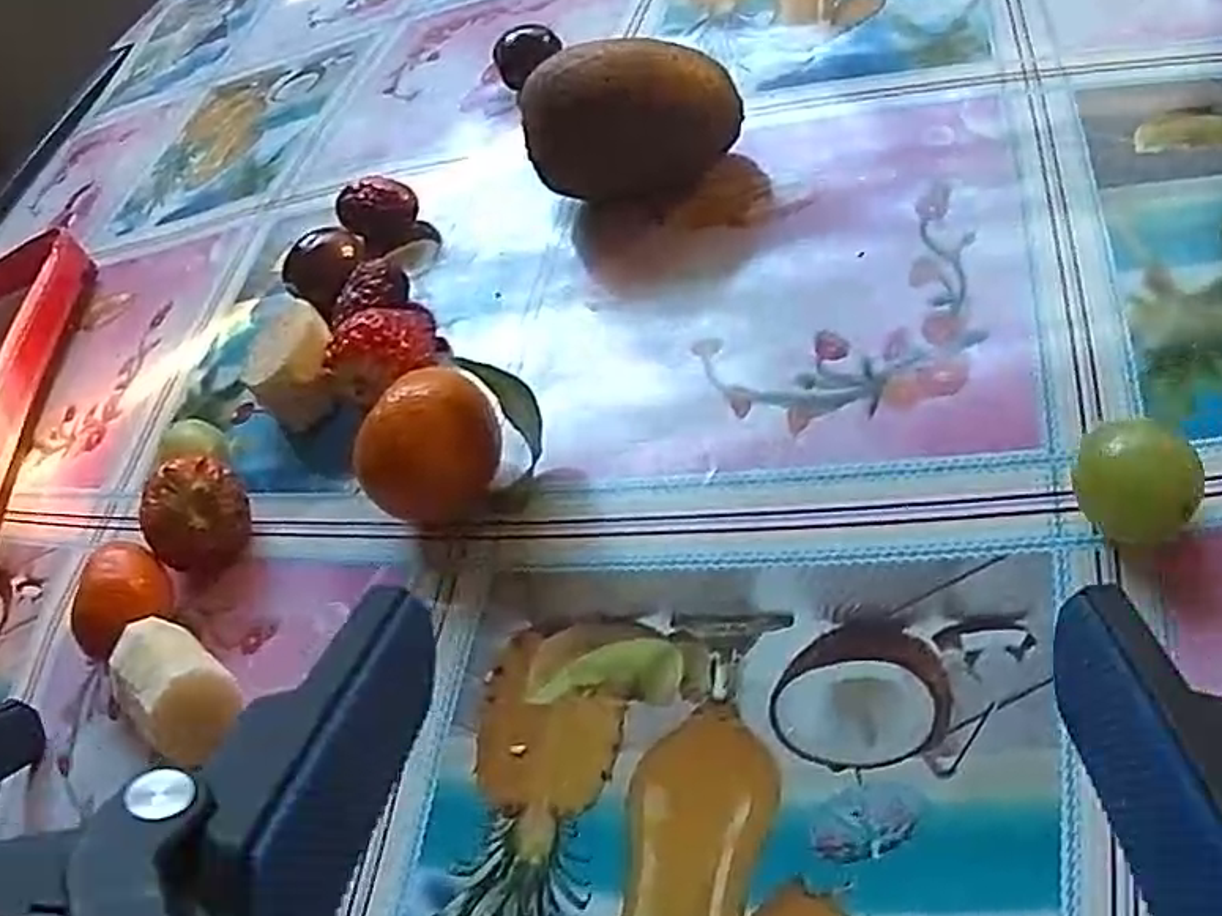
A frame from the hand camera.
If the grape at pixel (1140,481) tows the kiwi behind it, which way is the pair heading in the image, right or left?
right
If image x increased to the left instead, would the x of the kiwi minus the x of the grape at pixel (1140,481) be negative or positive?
positive
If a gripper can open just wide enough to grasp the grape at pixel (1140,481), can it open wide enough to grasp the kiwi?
no
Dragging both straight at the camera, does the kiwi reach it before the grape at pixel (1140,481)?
no
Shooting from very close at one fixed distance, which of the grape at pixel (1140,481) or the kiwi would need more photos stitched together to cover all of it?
the kiwi
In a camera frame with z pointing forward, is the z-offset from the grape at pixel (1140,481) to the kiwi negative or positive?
positive
